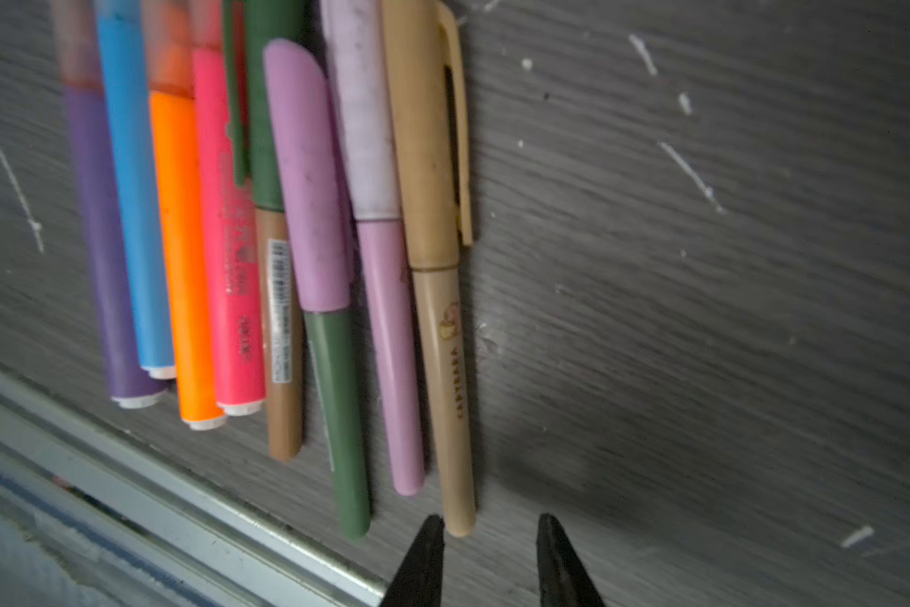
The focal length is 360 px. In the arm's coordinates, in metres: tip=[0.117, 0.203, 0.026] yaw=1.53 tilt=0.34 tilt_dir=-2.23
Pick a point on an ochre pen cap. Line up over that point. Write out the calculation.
Ochre pen cap: at (421, 32)
Where the gripper would land: (519, 482)
Gap right in the picture ≈ -0.022 m
Gap up in the picture ≈ 0.110 m
Picture right, in the arm's axes = (cos(yaw), sin(yaw)) = (cos(1.53), sin(1.53)) = (0.041, 0.999)
Picture up, in the arm's axes = (-sin(yaw), cos(yaw)) = (-0.999, 0.041)
Move = gap right * picture right + gap up * picture up = -0.022 * (0.041, 0.999) + 0.110 * (-0.999, 0.041) = (-0.111, -0.017) m
New position = tip + move = (0.117, 0.203) + (-0.111, -0.017) = (0.006, 0.186) m
Length of the move = sqrt((-0.111)^2 + (-0.017)^2) = 0.112 m
Lined up to begin with (within 0.02 m)? 0.112 >= 0.02, so no
